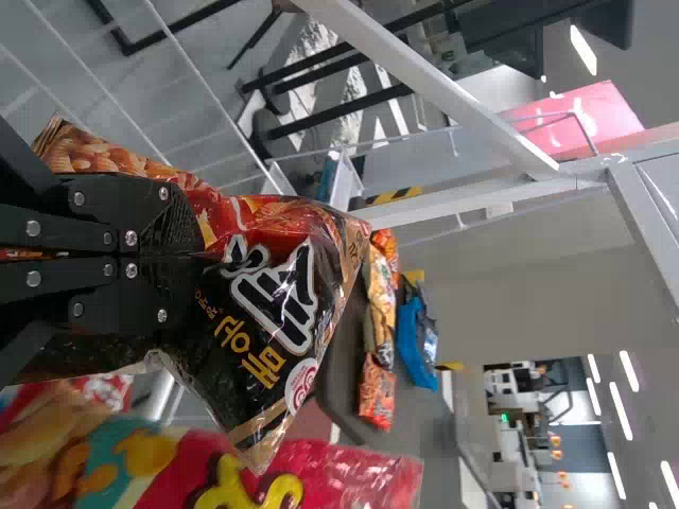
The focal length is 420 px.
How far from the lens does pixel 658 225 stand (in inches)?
9.59

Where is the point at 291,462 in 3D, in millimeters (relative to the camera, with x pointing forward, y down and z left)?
(201, 102, 26)

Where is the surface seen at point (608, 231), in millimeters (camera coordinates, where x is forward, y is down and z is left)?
(1589, -78, -1012)

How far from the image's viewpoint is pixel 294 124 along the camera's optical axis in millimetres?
2382

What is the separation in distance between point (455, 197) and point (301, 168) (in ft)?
8.124

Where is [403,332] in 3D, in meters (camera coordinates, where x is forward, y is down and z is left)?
(1.466, 0.282, -0.208)

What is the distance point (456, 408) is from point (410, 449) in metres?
4.542

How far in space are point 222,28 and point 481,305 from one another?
6.256 feet

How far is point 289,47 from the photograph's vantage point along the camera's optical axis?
9.529 feet

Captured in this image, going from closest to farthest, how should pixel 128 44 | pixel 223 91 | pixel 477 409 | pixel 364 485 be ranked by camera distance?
pixel 364 485, pixel 128 44, pixel 223 91, pixel 477 409

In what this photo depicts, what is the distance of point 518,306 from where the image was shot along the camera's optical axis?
70.72 inches

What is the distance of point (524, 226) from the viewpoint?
1748mm

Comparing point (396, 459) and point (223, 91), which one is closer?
point (396, 459)

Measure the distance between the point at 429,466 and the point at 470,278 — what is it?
2968mm

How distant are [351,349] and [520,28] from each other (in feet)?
5.022

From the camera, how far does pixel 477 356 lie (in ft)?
6.803

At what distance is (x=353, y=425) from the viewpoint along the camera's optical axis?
1.028m

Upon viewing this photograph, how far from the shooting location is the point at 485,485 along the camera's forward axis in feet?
19.427

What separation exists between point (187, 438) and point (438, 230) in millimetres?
1773

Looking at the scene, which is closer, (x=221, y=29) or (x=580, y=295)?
(x=580, y=295)

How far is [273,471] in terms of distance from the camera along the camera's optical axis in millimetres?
194

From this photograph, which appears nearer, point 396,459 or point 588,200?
point 396,459

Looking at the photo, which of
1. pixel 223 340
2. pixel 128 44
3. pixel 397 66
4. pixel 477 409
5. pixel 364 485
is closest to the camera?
pixel 223 340
